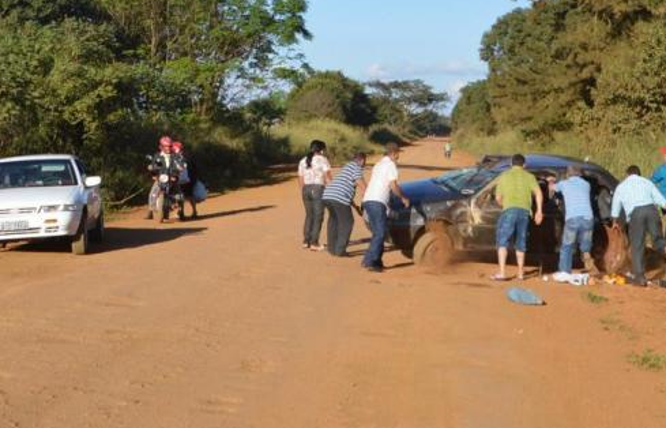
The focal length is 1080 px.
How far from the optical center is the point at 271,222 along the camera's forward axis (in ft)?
69.8

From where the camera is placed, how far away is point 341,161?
54.3 m

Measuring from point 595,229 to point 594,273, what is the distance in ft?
2.89

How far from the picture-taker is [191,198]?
22.5 metres

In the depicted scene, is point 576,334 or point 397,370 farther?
point 576,334

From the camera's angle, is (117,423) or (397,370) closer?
(117,423)

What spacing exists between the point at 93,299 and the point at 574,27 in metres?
33.8

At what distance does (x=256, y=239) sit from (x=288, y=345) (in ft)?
29.0

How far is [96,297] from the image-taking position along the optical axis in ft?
38.1

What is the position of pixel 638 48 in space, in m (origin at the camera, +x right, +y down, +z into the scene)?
(8.89, -4.82, 30.74)

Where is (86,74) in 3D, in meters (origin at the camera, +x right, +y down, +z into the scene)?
(-5.93, -3.38, 26.40)

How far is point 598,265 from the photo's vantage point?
49.6ft

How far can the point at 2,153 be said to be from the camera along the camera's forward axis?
23.7 meters

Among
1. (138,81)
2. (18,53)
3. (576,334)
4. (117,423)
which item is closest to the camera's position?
(117,423)

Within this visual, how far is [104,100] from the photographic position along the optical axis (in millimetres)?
26567

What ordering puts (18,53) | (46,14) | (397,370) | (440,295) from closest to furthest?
(397,370) → (440,295) → (18,53) → (46,14)

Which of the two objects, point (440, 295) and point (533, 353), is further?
point (440, 295)

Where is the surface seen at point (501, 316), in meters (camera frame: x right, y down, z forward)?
(1.76, 1.07, 11.17)

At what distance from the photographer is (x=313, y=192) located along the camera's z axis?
55.1 feet

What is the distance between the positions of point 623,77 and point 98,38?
583 inches

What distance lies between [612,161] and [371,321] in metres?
18.1

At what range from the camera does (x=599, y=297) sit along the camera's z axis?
12713 millimetres

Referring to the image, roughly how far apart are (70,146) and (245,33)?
50.6ft
